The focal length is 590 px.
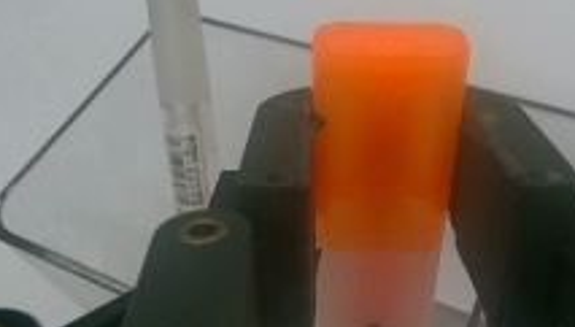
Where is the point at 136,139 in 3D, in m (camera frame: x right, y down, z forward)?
(-0.033, -0.006, 0.134)

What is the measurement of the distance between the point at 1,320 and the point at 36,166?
5.4cm

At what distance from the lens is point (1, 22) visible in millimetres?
316

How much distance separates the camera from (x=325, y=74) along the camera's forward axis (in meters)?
0.09

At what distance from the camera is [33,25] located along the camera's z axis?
0.31 metres

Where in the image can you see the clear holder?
(60, 174)

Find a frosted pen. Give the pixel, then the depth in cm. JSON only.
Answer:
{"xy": [174, 33], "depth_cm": 12.6}

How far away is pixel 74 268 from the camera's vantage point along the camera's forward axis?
99mm

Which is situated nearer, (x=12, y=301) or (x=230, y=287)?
(x=230, y=287)

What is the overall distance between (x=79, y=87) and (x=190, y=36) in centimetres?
16.7

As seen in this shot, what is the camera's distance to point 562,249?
0.07m

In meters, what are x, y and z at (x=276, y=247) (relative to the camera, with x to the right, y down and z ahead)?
(-0.001, 0.011, 0.079)

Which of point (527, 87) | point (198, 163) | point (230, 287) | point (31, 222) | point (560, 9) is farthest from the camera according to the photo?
point (560, 9)

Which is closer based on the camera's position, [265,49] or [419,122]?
[419,122]

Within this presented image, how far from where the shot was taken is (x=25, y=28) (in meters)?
0.31

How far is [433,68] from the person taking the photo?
86 mm

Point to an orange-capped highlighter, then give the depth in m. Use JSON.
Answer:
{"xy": [390, 185], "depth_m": 0.094}

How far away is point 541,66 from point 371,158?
0.604ft

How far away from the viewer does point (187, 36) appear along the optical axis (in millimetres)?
128

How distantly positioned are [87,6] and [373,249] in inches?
10.41
